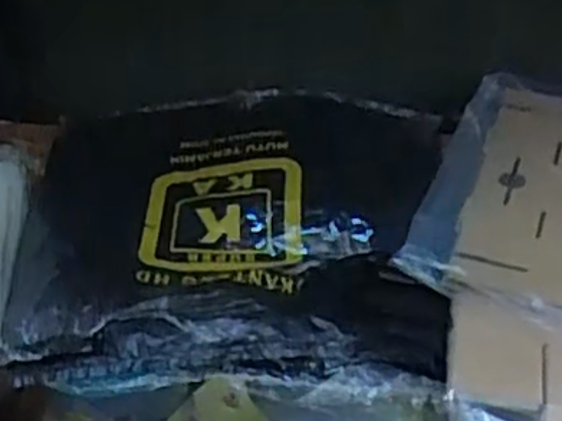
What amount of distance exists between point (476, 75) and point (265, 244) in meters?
0.295

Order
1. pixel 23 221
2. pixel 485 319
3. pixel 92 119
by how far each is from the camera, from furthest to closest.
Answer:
pixel 92 119 → pixel 23 221 → pixel 485 319

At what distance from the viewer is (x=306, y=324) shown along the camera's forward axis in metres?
0.719

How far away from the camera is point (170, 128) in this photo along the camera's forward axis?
94.1cm

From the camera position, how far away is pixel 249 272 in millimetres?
762

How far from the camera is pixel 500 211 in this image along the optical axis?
2.586 ft

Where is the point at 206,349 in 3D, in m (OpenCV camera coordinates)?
(-0.062, 0.115, 0.712)

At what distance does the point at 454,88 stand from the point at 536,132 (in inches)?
4.27

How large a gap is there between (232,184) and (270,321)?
17.5 cm

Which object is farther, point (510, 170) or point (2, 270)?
point (510, 170)

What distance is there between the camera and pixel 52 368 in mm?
717

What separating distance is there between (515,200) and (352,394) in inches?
9.12

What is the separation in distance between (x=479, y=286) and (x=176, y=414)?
18.64 inches

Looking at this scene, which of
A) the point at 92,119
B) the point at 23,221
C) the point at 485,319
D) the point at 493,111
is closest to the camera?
the point at 485,319

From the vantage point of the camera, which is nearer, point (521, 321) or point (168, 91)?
point (521, 321)

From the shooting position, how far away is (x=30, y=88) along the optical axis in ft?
3.008

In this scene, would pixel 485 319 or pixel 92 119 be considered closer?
pixel 485 319

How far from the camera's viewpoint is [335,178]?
0.935 m

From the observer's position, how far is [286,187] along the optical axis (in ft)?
2.692

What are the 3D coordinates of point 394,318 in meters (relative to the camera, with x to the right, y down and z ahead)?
(0.095, 0.091, 0.736)

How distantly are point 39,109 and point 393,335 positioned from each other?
49.2 centimetres

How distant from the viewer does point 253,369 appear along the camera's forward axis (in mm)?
728

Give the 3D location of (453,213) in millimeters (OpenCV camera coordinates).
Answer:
(152, 3, 784)
